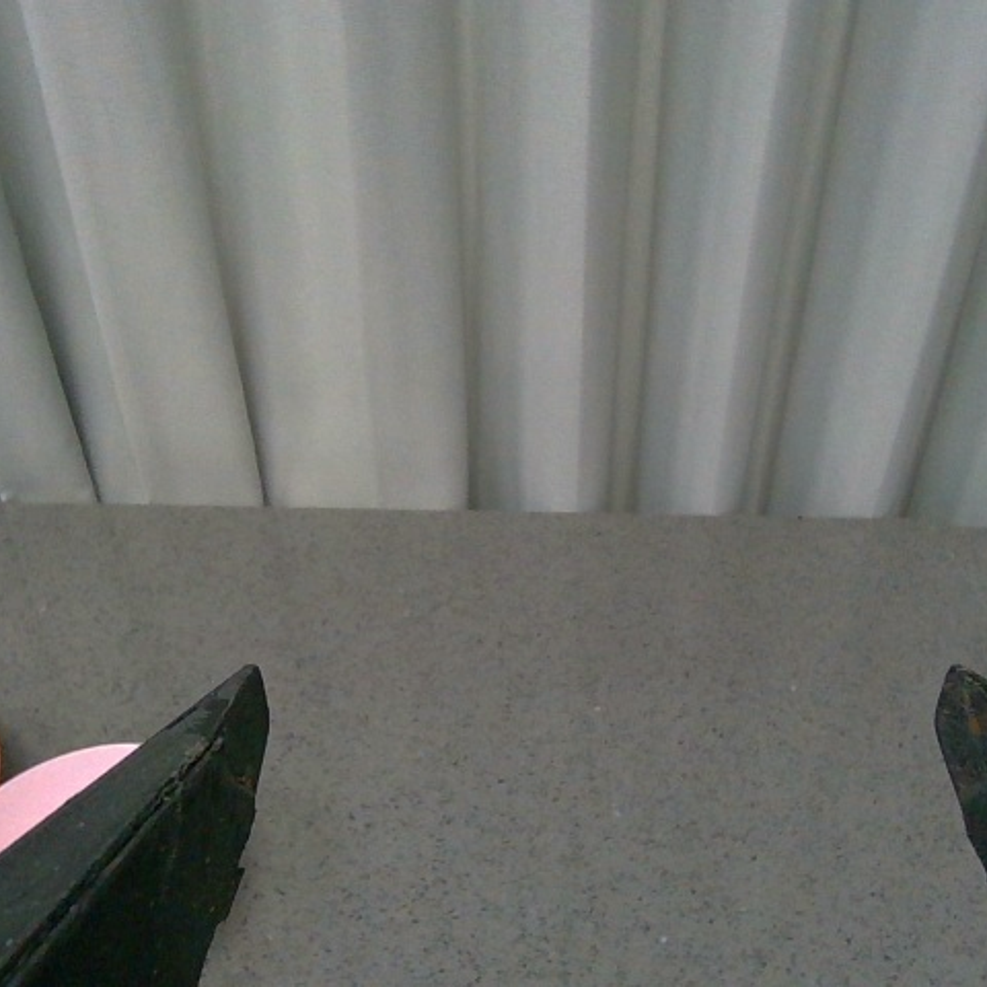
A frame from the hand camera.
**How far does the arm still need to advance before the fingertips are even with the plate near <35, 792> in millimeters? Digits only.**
190

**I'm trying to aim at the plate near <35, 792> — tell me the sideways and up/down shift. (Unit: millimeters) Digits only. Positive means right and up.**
[-240, -244]

